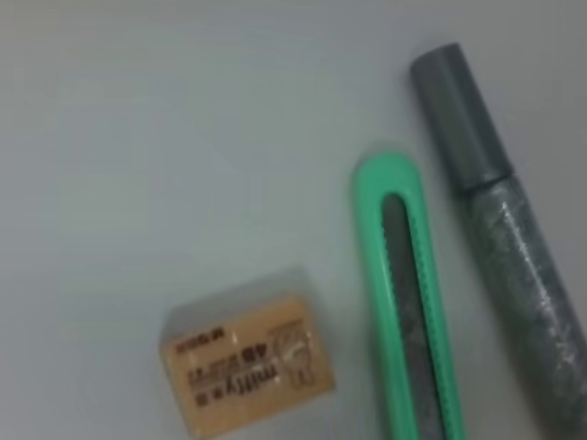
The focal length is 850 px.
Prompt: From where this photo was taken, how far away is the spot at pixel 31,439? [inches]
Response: approximately 6.7 in

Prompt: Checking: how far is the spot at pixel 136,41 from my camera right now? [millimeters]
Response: approximately 189 mm

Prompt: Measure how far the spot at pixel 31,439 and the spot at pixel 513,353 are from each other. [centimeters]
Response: approximately 10.6 cm

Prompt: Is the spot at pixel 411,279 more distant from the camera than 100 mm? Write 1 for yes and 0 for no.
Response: 1

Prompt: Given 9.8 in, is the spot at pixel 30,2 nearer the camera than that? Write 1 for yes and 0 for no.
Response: 1

